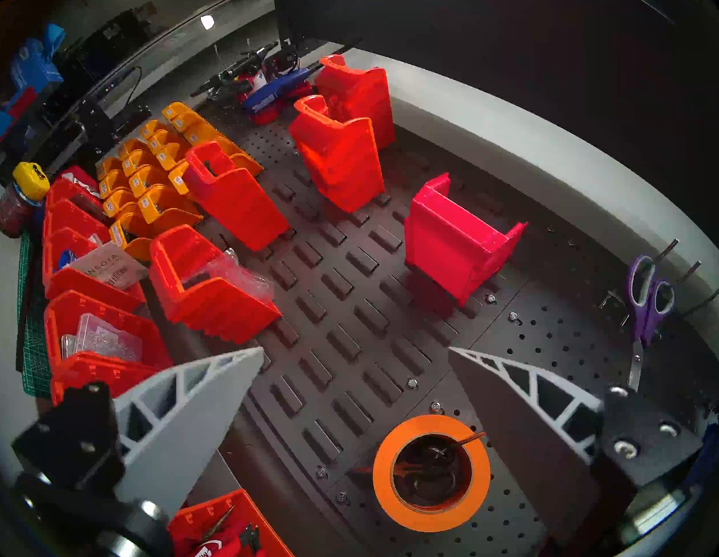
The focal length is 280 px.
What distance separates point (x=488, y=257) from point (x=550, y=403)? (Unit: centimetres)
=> ~20.1 cm
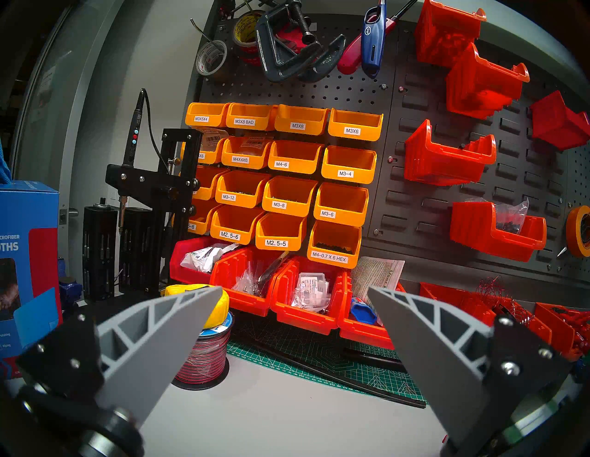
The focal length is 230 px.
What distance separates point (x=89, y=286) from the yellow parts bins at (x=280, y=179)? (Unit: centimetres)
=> ~43.9 cm
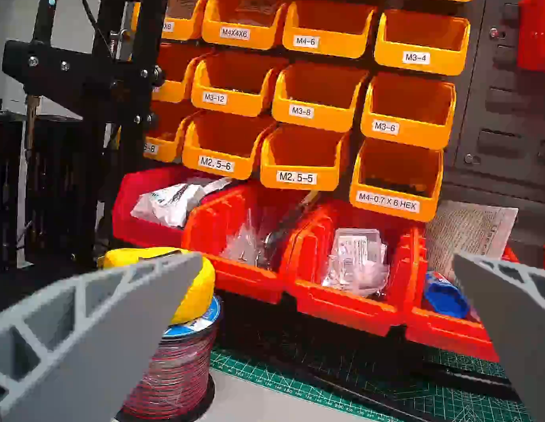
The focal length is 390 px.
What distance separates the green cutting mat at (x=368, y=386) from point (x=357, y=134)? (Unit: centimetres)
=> ~27.7 cm
